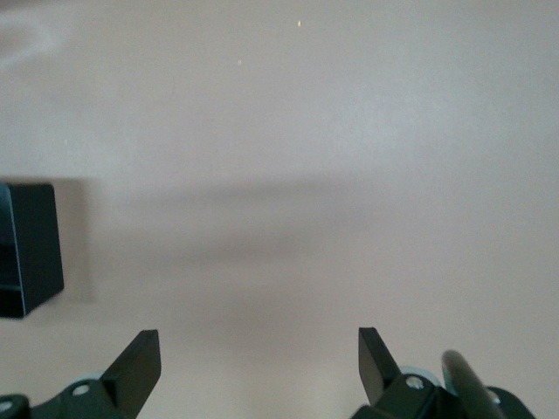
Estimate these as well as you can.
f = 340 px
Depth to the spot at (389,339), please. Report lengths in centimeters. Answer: About 60.9 cm
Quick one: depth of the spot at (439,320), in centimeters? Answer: About 59.0 cm
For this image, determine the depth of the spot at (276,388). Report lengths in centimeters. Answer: About 65.8 cm
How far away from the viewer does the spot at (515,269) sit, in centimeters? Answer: About 55.7 cm
